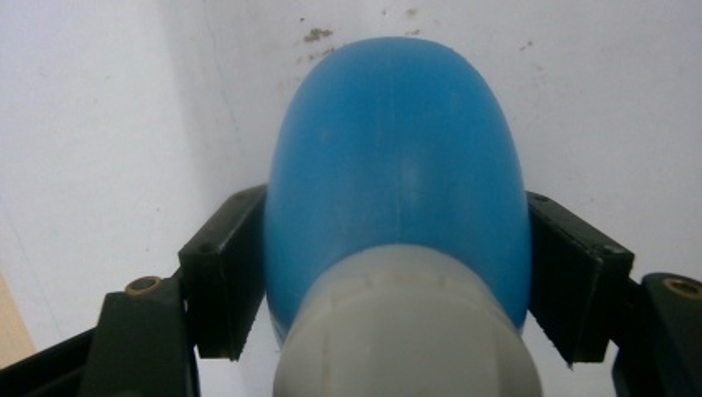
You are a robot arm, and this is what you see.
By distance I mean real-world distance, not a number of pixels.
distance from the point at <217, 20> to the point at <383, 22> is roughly 96 mm
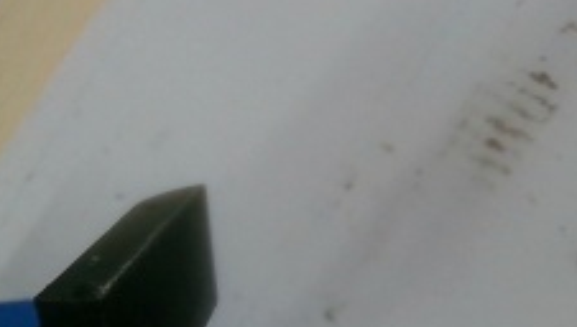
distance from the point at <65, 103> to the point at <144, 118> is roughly 60 mm
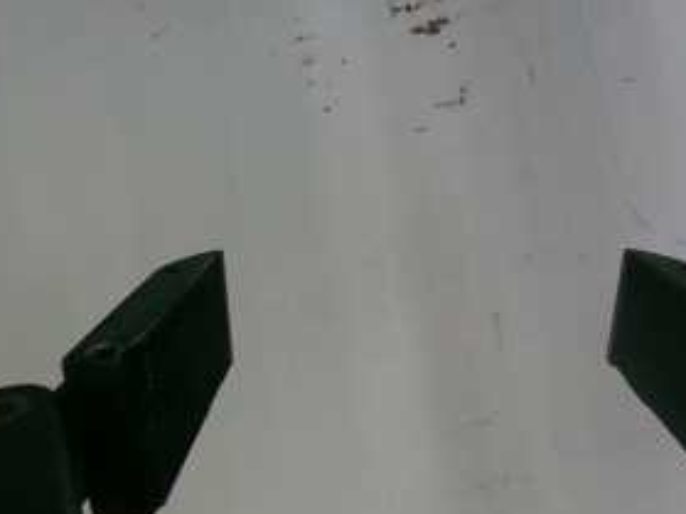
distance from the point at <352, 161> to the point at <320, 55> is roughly 48 mm
